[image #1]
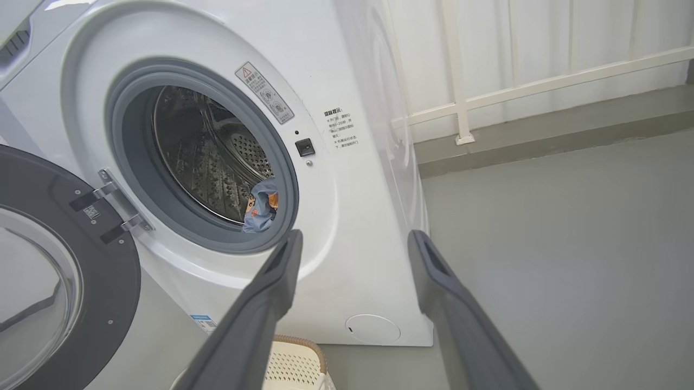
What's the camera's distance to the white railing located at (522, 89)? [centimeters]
That's 97.9 cm.
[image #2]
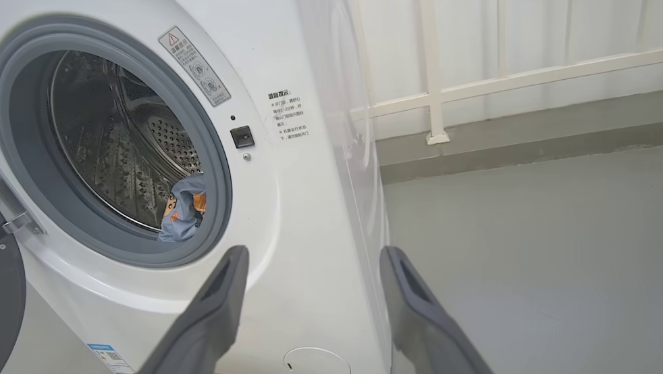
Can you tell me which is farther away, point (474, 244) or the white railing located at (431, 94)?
It's the white railing located at (431, 94).
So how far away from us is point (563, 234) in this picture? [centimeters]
I'd estimate 76.4 cm.
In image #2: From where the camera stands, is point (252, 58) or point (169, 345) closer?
That would be point (169, 345).
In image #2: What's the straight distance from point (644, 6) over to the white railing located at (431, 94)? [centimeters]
Best guess: 61.5 cm.
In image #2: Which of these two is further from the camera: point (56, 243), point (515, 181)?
point (515, 181)
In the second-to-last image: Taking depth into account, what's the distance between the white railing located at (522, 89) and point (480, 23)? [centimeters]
About 28.9 cm.
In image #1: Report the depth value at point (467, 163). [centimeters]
Point (467, 163) sits about 103.1 cm away.
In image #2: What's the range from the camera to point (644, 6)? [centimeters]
Its depth is about 96.7 cm.
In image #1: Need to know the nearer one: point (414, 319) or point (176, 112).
Point (414, 319), I think.
